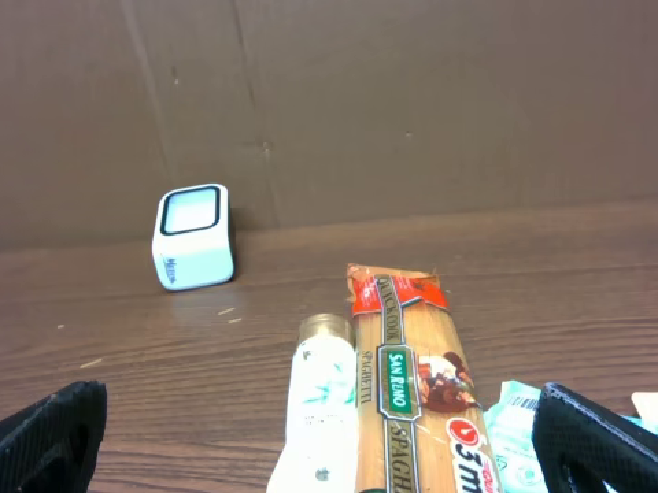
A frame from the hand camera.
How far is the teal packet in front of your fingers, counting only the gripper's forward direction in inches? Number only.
5.5

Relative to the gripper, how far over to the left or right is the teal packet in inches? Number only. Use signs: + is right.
+4.7

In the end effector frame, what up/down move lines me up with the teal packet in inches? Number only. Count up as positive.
-5.7

